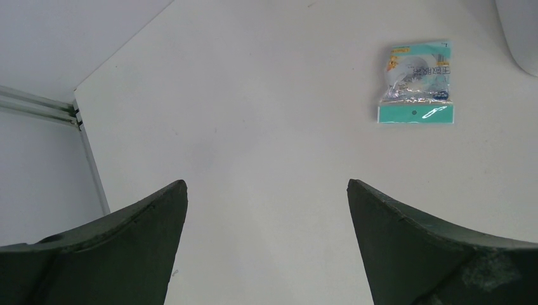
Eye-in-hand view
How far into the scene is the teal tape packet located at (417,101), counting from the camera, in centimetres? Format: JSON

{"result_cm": 30.2}

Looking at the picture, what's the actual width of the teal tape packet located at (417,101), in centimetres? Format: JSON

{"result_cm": 6.4}

